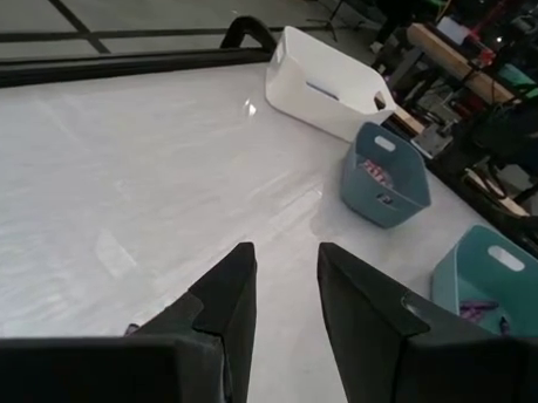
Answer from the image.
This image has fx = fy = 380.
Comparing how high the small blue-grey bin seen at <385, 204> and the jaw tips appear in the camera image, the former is higher.
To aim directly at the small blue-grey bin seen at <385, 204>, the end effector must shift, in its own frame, down.
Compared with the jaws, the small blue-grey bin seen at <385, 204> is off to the right.
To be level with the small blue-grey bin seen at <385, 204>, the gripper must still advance 36 centimetres.
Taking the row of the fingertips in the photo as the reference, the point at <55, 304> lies below it.
